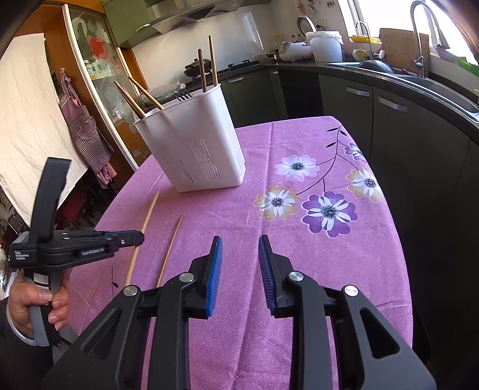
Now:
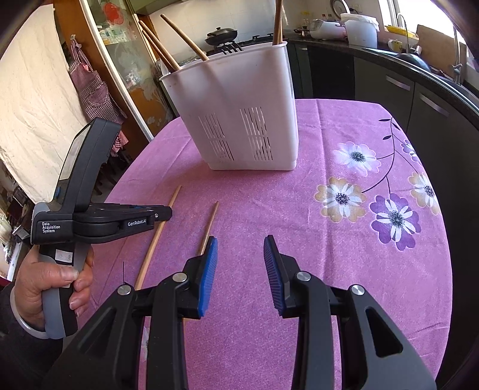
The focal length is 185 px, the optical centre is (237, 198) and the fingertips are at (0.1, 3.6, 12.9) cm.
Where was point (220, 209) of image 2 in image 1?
[183, 221]
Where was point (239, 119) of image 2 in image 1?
[190, 151]
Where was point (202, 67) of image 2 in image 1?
[160, 115]
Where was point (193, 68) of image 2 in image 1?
[154, 115]
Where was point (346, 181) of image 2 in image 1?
[283, 187]
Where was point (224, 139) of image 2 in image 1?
[183, 167]
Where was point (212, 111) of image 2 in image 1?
[171, 147]
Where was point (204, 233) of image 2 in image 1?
[170, 239]
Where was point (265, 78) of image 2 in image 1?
[202, 118]
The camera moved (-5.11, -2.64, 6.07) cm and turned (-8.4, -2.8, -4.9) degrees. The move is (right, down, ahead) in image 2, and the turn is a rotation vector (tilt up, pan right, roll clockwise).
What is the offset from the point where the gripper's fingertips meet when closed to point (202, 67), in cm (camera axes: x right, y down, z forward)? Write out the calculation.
In image 1: (160, 115)
Lens distortion: too large to triangulate
Estimated depth ≈ 14.6 cm
Right of the camera ≈ -3.4 cm
Down from the camera ≈ -12.7 cm
From the fingertips = (right, down, depth) − fingertips = (-3.4, -12.7, 14.6) − (0.1, 3.6, 12.9) = (-3.5, -16.3, 1.7) cm
Would the fingertips close on that exact spot? no
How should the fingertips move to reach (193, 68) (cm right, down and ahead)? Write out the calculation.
In image 1: (154, 115)
Lens distortion: too large to triangulate
Estimated depth ≈ 14.7 cm
Right of the camera ≈ -4.4 cm
Down from the camera ≈ -12.9 cm
From the fingertips = (right, down, depth) − fingertips = (-4.4, -12.9, 14.7) − (0.1, 3.6, 12.9) = (-4.5, -16.5, 1.8) cm
Would the fingertips close on that exact spot? no
